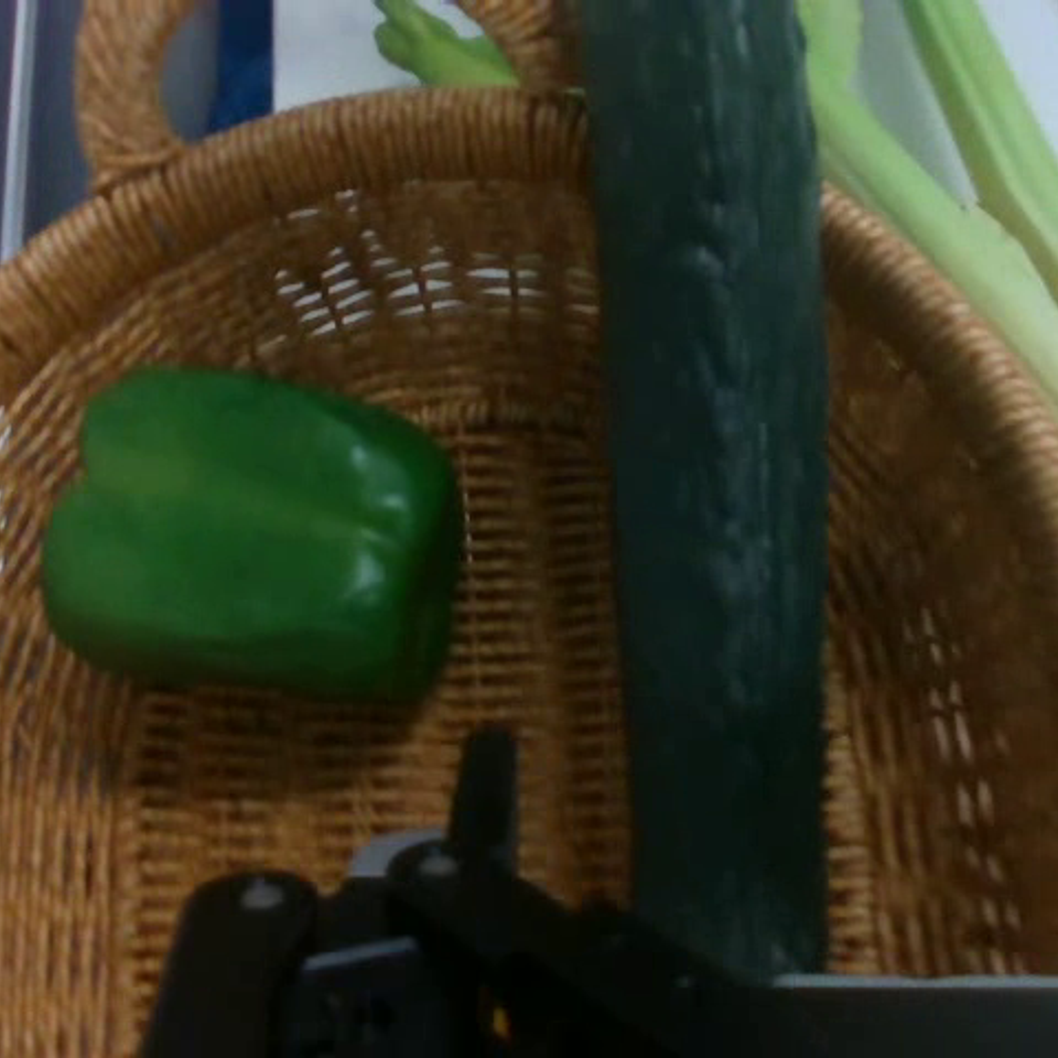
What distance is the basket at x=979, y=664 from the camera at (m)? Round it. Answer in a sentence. That's 0.26 m.
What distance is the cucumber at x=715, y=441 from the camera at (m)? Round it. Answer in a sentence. That's 0.23 m.
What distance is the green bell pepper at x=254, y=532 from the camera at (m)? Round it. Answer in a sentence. That's 0.27 m.
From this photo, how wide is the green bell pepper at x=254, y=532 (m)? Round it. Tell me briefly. Looks like 0.08 m.
